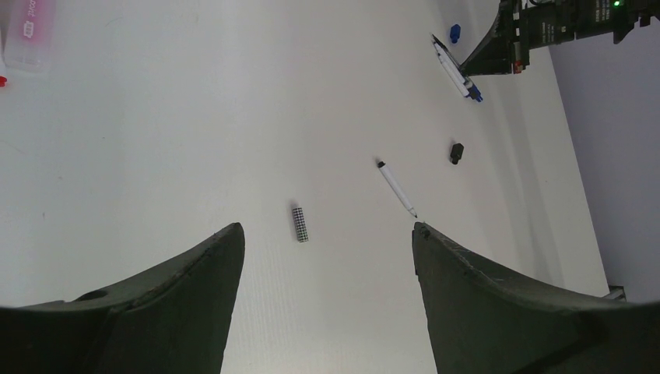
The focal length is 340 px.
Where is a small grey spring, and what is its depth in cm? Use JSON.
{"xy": [299, 218], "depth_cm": 34.2}
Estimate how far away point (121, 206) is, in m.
0.264
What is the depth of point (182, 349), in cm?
8.7
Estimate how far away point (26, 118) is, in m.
0.242
